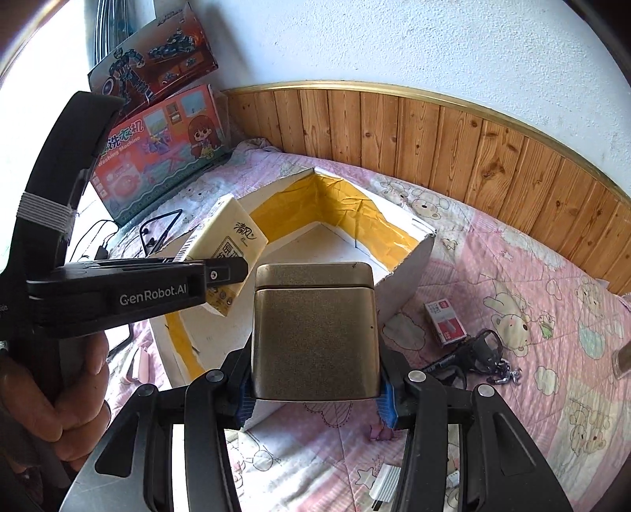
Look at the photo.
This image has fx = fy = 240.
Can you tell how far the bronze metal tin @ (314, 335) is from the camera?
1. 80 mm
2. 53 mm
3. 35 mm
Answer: 1
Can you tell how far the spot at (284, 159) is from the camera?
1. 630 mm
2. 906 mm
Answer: 1
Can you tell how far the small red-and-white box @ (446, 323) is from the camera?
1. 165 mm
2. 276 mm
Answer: 2
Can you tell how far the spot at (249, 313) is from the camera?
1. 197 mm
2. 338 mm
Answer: 2
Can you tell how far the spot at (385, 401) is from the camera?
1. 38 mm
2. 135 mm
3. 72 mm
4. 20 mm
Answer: 3
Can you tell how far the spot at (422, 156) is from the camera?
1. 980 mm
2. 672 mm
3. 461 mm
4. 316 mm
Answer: 3
